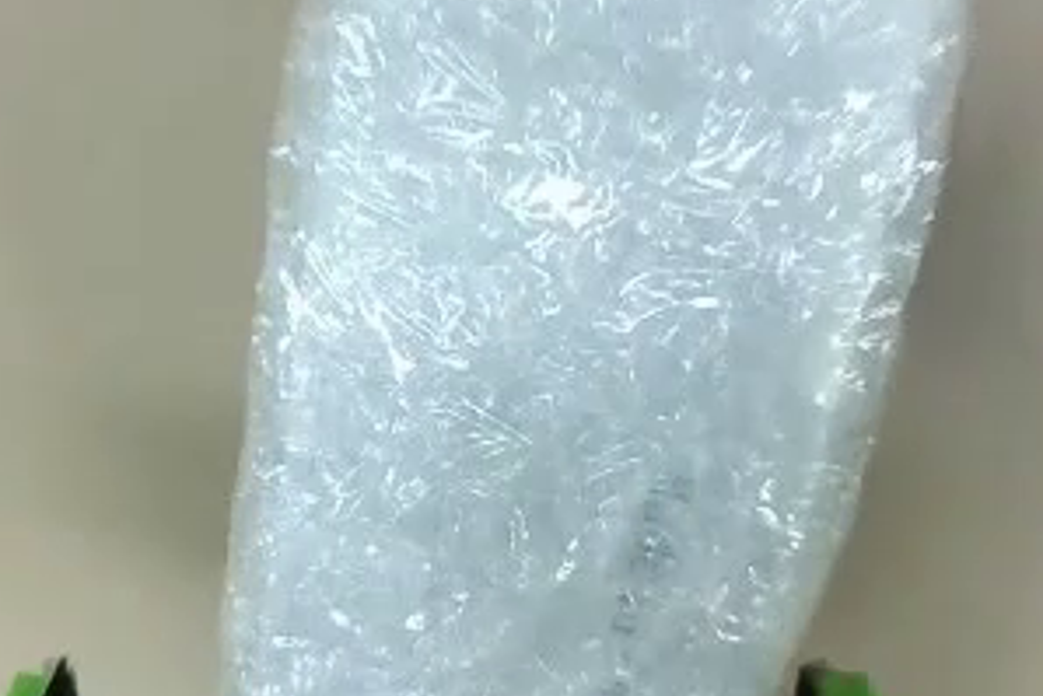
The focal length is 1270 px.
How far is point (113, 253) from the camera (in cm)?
19.3
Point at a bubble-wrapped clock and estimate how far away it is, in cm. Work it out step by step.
Pixel: (596, 341)
Opposite edges: (267, 254), (886, 373)
Size in pixels = √((886 - 267)² + (373 - 254)²) = 630 px
Real size ≈ 5.2 cm
Depth = focal length × real size / size in pixels = 1270 × 5.2 / 630 = 10.5 cm
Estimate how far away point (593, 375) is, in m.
0.097
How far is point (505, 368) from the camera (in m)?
0.099
